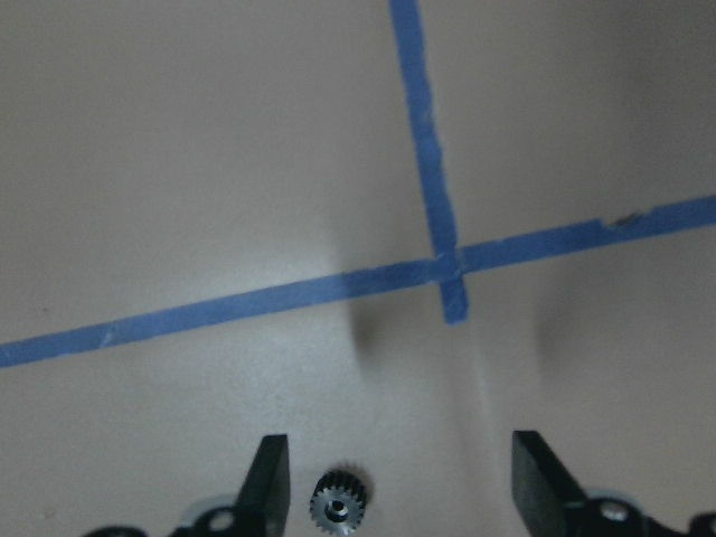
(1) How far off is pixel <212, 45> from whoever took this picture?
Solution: 19.2 cm
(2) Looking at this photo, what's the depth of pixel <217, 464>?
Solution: 21.7 cm
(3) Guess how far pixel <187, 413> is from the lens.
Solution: 21.5 cm
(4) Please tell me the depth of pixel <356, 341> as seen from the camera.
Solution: 20.3 cm
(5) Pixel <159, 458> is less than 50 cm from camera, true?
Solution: Yes
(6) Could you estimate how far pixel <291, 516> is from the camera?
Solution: 21.7 cm
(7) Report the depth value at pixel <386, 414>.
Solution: 20.6 cm
